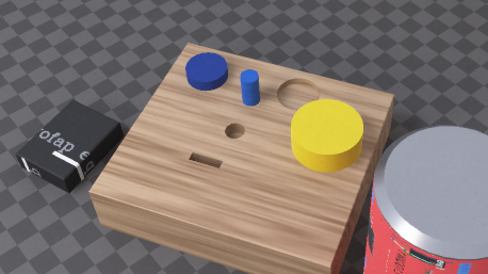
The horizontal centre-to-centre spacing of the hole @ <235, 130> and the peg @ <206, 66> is 49 millimetres.
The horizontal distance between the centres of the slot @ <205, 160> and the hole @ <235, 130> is 26 millimetres.
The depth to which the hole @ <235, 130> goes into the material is 9 millimetres.
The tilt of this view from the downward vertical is 40°.
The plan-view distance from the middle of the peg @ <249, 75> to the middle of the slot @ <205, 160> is 51 millimetres.
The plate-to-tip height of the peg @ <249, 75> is 20 millimetres.
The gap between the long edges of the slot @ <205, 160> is 5 millimetres.
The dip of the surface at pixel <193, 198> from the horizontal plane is 0°.
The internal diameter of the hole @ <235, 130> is 12 millimetres.
